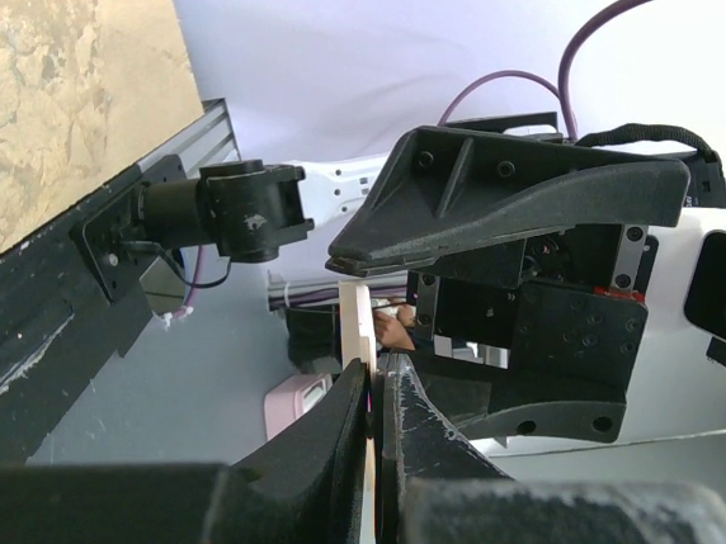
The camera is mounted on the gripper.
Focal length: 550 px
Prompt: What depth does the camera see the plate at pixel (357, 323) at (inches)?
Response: 5.4 inches

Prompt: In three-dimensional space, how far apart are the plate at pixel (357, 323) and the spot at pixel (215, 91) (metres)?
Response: 0.699 metres

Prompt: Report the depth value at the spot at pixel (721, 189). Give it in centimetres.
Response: 24.9 centimetres

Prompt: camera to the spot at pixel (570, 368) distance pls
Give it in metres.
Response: 0.217 metres

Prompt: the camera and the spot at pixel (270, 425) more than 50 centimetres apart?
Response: yes

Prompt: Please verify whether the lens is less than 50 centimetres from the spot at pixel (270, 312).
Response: no

